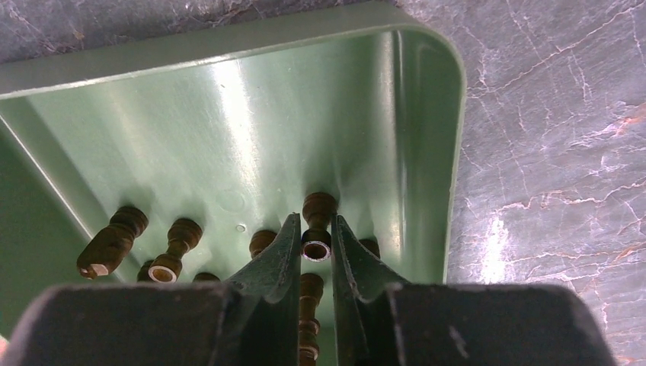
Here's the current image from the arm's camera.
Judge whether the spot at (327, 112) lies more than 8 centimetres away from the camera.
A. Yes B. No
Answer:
A. Yes
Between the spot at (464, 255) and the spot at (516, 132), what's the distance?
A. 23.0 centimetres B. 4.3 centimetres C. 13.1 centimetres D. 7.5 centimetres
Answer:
D. 7.5 centimetres
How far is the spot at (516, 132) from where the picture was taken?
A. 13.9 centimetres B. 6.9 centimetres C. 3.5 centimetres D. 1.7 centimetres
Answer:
A. 13.9 centimetres
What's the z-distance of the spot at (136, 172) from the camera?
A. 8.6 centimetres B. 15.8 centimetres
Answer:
B. 15.8 centimetres
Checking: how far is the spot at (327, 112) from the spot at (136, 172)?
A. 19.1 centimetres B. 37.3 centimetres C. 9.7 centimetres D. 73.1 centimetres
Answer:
C. 9.7 centimetres
